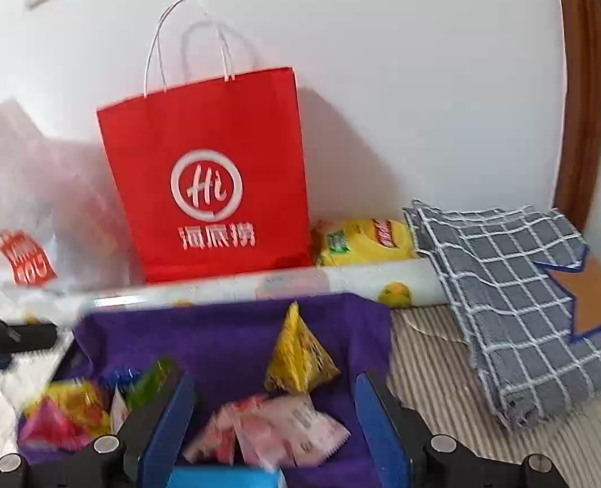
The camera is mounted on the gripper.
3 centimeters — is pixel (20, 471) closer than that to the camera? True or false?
False

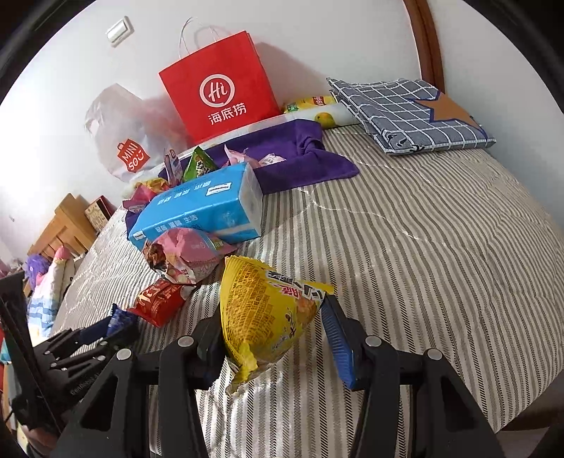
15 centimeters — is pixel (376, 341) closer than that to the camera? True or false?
True

